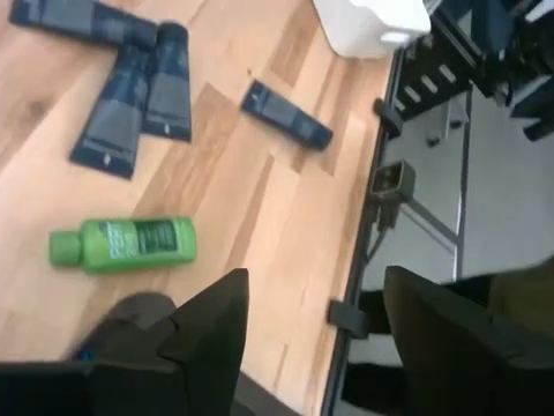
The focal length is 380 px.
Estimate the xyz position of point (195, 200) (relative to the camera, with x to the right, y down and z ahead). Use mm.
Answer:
(-73, -7, 339)

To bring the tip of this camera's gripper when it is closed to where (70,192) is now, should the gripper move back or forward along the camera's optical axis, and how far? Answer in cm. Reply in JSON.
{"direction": "forward", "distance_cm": 17.2}

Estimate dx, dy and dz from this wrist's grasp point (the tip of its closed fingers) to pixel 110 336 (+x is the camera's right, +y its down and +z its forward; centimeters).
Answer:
(-12.9, 7.0, 15.2)

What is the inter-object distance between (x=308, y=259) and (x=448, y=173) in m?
2.477

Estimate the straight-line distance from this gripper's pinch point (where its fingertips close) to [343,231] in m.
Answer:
0.336

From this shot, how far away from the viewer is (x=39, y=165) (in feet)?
0.897

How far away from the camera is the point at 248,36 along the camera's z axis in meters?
0.430

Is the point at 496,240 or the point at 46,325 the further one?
the point at 496,240

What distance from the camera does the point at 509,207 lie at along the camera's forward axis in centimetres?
298.4

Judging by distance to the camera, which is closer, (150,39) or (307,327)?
(150,39)

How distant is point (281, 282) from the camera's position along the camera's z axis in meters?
0.370

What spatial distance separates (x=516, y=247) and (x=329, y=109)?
119.15 inches

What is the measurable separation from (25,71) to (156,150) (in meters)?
0.109

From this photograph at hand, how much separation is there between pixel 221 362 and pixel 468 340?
0.155 feet

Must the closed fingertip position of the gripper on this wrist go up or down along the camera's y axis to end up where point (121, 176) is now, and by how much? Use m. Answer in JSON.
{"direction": "up", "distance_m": 0.046}

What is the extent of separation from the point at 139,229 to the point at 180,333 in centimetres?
22.7

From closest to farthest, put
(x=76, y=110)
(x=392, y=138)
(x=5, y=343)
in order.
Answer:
(x=5, y=343) < (x=76, y=110) < (x=392, y=138)

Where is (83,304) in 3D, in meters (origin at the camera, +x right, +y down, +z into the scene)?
(-0.137, 0.069, 0.267)

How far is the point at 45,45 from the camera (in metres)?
0.297

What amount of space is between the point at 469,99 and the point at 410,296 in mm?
3499

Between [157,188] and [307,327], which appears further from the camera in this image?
[307,327]

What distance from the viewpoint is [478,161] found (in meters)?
2.867

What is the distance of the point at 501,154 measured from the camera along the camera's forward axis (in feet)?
10.371

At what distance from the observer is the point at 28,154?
10.67 inches

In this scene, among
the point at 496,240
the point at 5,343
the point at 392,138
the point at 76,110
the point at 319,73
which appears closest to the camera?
the point at 5,343

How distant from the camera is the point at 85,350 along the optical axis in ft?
0.827

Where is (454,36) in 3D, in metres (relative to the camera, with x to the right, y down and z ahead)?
(0.345, -0.334, 0.717)
